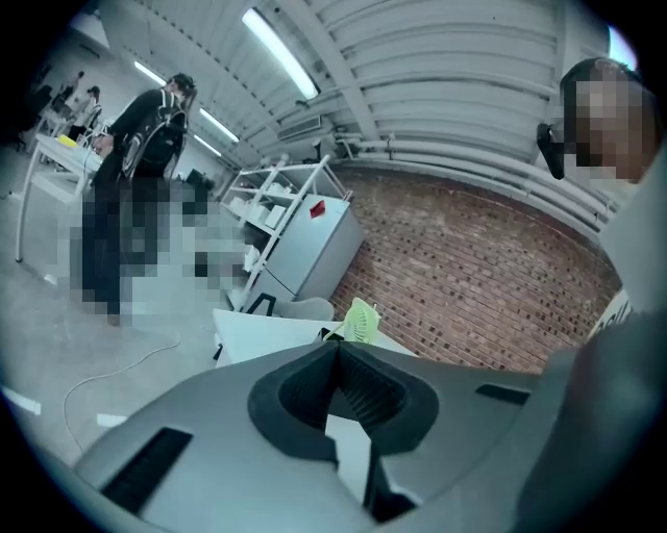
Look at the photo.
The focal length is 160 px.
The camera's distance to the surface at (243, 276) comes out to 2.17 metres.
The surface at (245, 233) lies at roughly 2.03 metres from the camera.
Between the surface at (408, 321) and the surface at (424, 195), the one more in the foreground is the surface at (408, 321).
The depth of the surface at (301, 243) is 1.31 metres.
